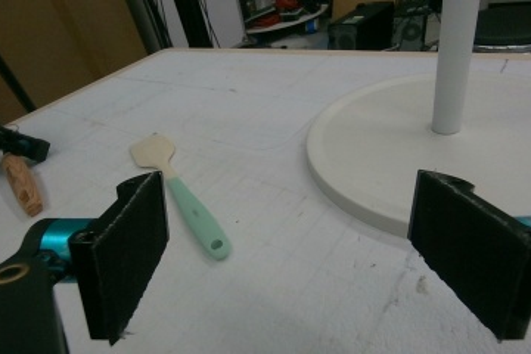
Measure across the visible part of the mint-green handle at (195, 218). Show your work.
Actual size ≈ 1.7 cm
Edges: (187, 224), (207, 210)
Size in the image = sqrt((207 - 187)^2 + (224 - 210)^2) = 24 px
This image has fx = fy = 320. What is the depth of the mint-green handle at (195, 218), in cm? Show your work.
Distance from the camera = focal length * actual size / size in the image = 320 * 1.7 / 24 = 22.7 cm
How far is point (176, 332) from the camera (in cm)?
17.0
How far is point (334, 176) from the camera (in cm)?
22.4
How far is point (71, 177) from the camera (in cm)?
33.1
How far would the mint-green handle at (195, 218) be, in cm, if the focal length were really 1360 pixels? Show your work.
Distance from the camera = focal length * actual size / size in the image = 1360 * 1.7 / 24 = 96.3 cm
